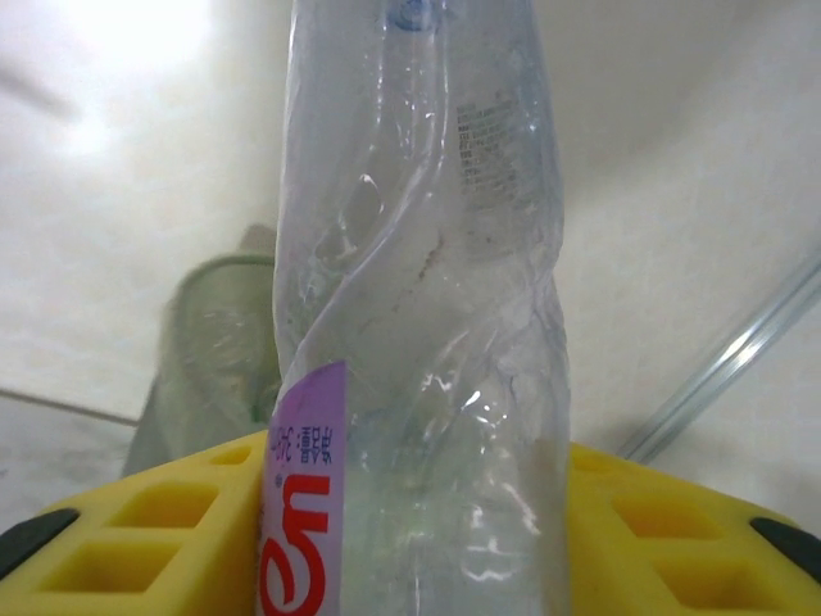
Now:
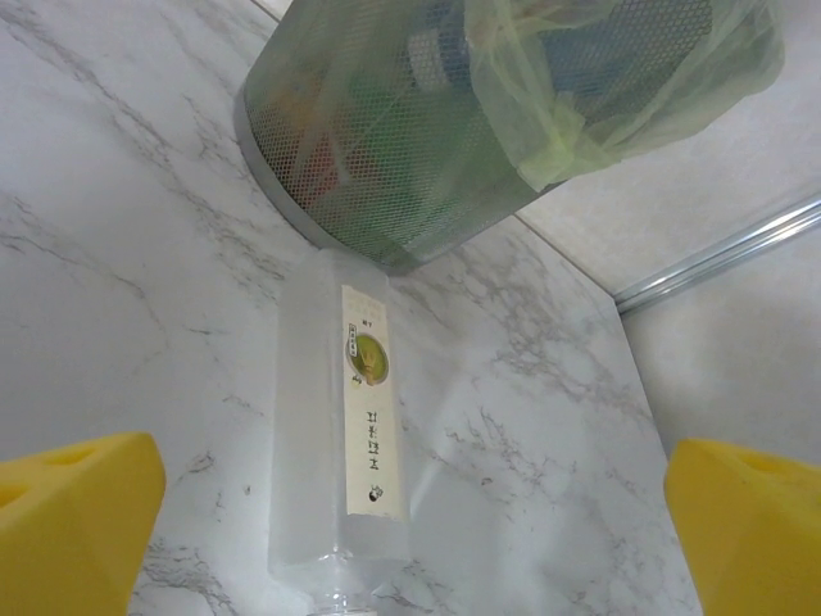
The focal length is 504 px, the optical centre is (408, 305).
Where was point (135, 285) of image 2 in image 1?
out of view
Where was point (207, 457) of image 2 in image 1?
out of view
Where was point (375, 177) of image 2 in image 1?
out of view
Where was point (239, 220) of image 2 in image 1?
out of view
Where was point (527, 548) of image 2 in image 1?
out of view
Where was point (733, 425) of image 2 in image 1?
out of view
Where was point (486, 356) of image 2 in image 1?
out of view
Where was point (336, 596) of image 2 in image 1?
out of view
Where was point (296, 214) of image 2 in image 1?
out of view
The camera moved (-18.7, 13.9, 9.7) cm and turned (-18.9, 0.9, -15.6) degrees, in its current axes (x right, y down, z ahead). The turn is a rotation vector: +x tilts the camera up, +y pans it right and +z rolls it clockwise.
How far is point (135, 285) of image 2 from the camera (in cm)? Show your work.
Same point in image 1: out of view, so can't triangulate
Estimated depth: about 25.7 cm
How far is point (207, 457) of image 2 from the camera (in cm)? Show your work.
Same point in image 1: out of view, so can't triangulate
Estimated depth: about 24.3 cm
